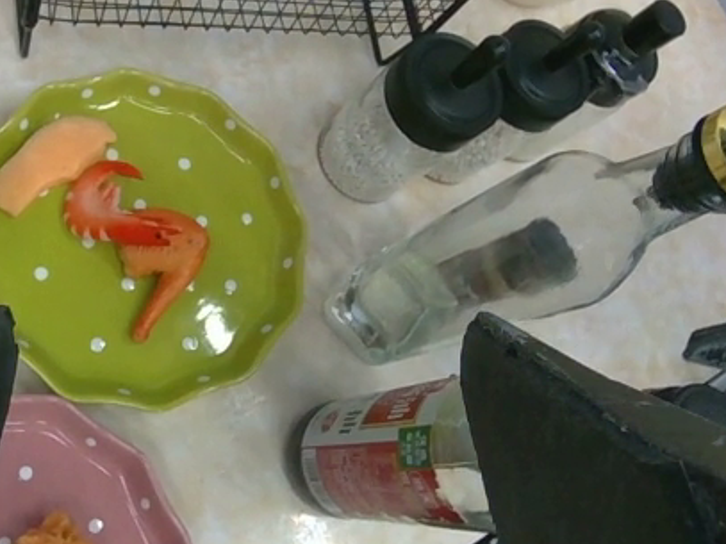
Between the point at (511, 359) and the plates seen at (145, 532), which is at greater depth? the plates seen at (145, 532)
Estimate the distance from the camera to the point at (323, 22). 533 mm
Is it more than 1000 mm from the camera to the point at (341, 261)? Write 1 for yes and 0 for no. 0
What's the difference between how far the point at (648, 127) is and how far the point at (503, 154) is from the camera? 148 mm
What is the distance between the camera and the point at (172, 421)? 416 mm
So how far away from us is the point at (220, 270) in this picture? 442 mm
